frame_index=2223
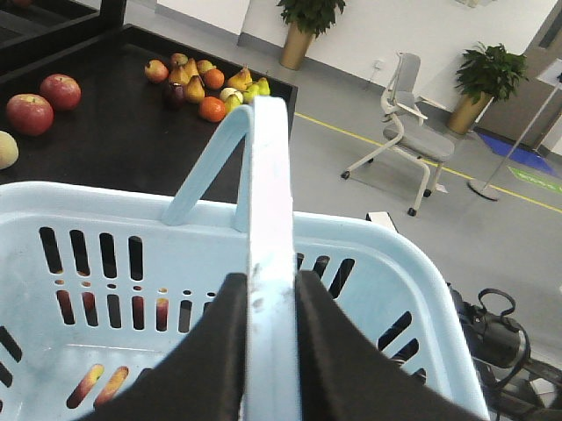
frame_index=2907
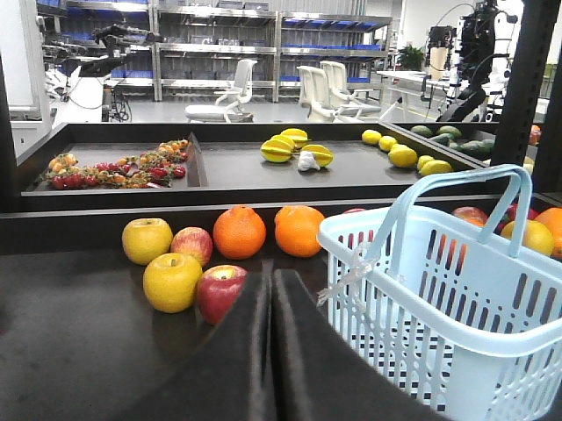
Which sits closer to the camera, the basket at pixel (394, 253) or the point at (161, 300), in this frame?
the basket at pixel (394, 253)

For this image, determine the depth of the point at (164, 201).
884 mm

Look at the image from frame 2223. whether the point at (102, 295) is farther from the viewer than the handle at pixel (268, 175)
yep

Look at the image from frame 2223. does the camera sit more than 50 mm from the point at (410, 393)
yep

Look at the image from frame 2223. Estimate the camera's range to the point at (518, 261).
3079 mm

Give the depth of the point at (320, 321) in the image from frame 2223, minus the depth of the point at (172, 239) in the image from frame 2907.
-651 mm

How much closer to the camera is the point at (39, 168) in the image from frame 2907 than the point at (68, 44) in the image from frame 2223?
362 mm

